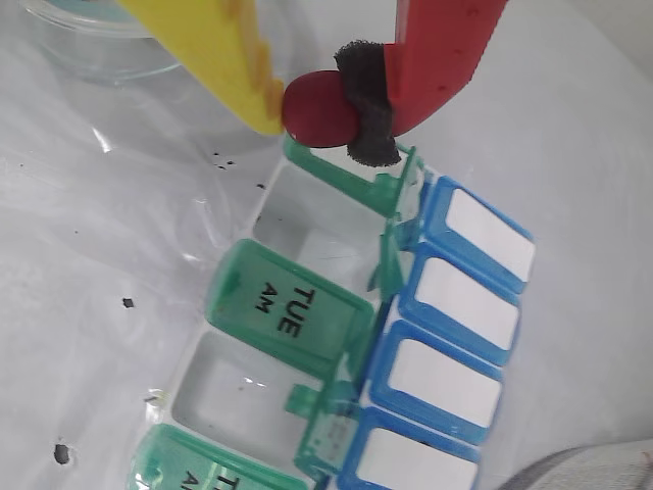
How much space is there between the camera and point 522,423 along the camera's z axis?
16.5 cm

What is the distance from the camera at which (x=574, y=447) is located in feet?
0.494

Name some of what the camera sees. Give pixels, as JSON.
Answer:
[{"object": "pill organizer", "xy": [306, 346]}, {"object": "dark red ball", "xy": [319, 111]}]
